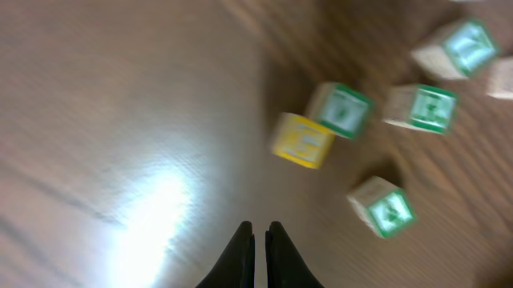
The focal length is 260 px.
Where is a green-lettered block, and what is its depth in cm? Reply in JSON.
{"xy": [339, 106], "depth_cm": 17.6}
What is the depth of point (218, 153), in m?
0.205
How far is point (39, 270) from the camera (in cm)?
21.0
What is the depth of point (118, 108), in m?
0.195
